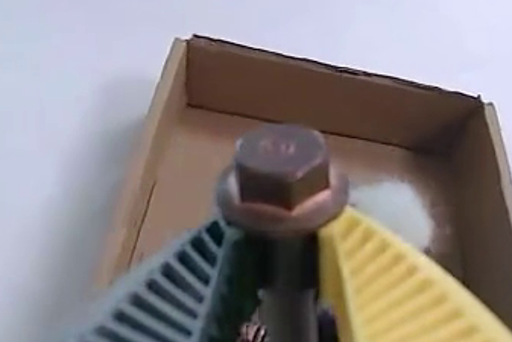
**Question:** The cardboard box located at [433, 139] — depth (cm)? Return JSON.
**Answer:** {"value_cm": 36.9}

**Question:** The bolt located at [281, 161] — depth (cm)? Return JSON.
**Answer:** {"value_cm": 11.5}

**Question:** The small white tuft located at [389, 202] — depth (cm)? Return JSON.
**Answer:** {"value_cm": 34.3}

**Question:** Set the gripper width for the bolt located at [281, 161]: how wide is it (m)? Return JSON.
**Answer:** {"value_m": 0.016}

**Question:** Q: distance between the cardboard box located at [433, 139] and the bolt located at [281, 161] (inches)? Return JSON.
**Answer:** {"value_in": 10.4}

